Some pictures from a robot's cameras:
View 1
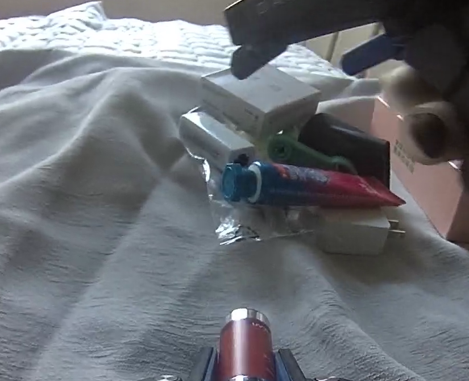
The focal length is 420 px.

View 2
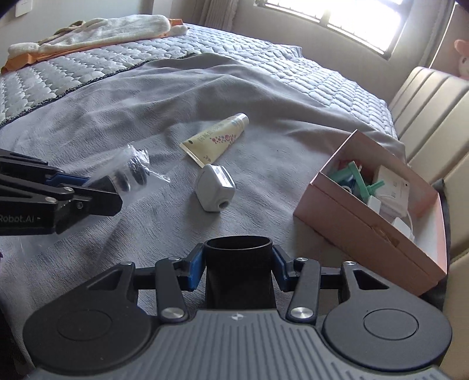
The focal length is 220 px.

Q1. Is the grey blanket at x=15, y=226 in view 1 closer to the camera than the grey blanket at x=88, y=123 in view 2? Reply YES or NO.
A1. YES

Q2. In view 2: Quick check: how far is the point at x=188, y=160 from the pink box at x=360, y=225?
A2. 20.7cm

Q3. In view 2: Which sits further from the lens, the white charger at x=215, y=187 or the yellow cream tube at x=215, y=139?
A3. the yellow cream tube

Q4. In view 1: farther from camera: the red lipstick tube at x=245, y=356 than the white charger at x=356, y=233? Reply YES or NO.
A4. NO

